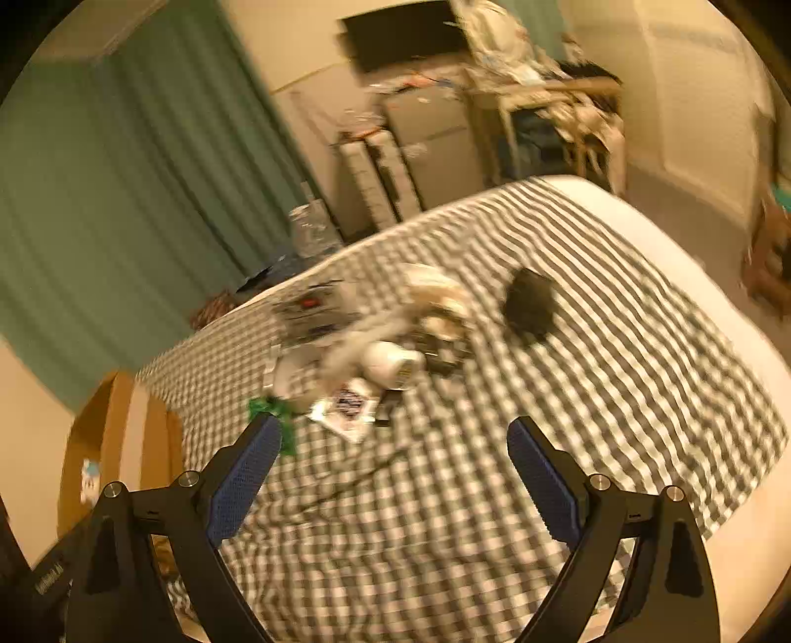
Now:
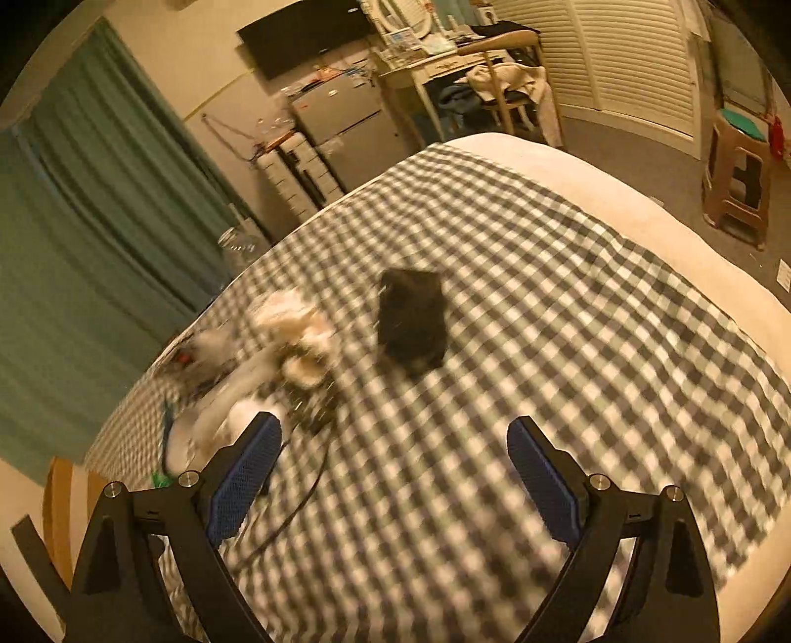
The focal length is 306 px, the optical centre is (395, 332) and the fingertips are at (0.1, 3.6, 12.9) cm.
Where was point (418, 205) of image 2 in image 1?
[528, 226]
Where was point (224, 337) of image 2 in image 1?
[354, 292]
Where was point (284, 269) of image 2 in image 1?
[414, 250]
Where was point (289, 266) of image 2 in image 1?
[419, 249]
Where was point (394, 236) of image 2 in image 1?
[510, 245]
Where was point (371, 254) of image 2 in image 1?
[493, 255]
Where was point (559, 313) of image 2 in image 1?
[624, 323]
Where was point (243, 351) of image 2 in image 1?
[369, 308]
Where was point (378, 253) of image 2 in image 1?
[499, 255]
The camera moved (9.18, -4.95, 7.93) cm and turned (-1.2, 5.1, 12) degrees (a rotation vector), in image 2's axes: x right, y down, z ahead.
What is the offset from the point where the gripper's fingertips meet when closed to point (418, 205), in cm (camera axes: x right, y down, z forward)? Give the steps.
Same point in image 1: (528, 226)
Lens distortion: too large to triangulate
Depth ≈ 31.6 cm
Right of the camera ≈ 2.6 cm
Down from the camera ≈ -14.0 cm
Offset = (right, down, depth) - fingertips = (2.6, -14.0, 31.6) - (0.1, 3.6, 12.9) = (2.5, -17.6, 18.7) cm
If I closed now, would that point be between the fingertips? no
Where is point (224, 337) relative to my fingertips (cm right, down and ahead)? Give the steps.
Same point in image 1: (354, 292)
Lens distortion: too large to triangulate
Depth ≈ 29.2 cm
Right of the camera ≈ -18.3 cm
Down from the camera ≈ 0.5 cm
Offset = (right, down, depth) - fingertips = (-18.3, 0.5, 29.2) - (0.1, 3.6, 12.9) = (-18.4, -3.1, 16.3) cm
If I closed now, would that point be between the fingertips? no
